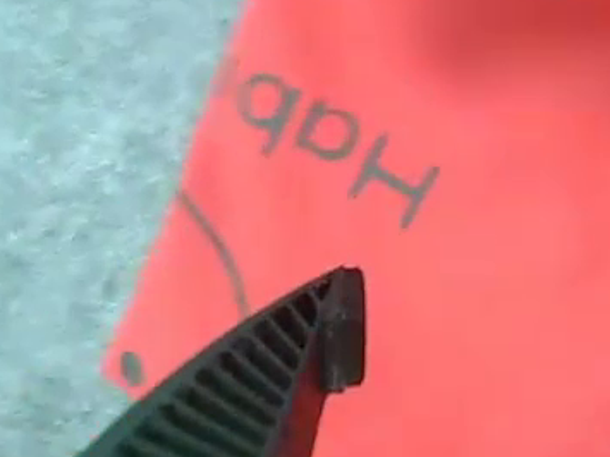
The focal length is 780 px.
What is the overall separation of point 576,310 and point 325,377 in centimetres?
8.0

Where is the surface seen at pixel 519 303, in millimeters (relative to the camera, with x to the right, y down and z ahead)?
(50, 18, 181)

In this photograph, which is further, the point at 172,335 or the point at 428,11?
the point at 172,335

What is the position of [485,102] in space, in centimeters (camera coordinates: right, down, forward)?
(4.0, -2.8, 16.8)

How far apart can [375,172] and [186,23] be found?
2.62 inches

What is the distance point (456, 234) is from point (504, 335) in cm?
2.8

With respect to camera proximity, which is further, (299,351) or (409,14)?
(409,14)

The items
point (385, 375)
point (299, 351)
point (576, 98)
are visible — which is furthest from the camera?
point (385, 375)

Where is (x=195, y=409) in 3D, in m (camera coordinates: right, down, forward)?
(-0.013, 0.022, 0.102)

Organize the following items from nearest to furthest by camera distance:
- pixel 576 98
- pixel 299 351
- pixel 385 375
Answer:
pixel 299 351 < pixel 576 98 < pixel 385 375

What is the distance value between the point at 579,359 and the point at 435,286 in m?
0.037

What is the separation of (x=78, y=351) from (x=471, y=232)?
12.9 cm

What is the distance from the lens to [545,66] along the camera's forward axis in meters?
0.162

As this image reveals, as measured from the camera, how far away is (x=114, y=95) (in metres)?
0.220

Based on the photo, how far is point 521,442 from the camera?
0.192 metres

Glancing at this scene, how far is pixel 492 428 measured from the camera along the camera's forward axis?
19.5cm

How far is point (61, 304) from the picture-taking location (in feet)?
0.797

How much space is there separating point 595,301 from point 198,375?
10.2cm

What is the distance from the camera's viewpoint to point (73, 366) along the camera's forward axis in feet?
0.812

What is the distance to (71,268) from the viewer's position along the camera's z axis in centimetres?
23.8

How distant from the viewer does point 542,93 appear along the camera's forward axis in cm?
16.2

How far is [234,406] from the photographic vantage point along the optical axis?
0.103 meters
